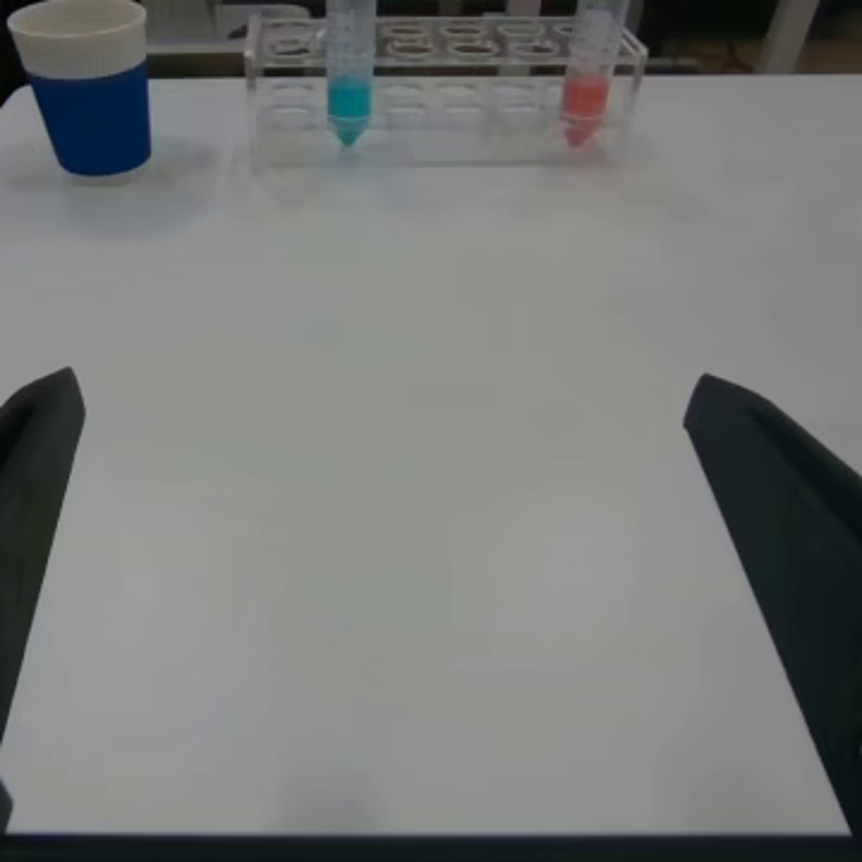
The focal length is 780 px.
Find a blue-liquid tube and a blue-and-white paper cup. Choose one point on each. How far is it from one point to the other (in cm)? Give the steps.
Blue-liquid tube: pixel (350, 34), depth ≈ 45.0 cm
Blue-and-white paper cup: pixel (80, 104), depth ≈ 43.9 cm
Difference across the image ≈ 16.1 cm
Depth difference = 45.0 - 43.9 = 1.1 cm
Distance = sqrt(difference across the image^2 + depth difference^2) = sqrt(16.1^2 + 1.1^2) = 16.1 cm
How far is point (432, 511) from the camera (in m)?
0.291
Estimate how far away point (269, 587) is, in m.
0.267
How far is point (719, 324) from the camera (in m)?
0.377
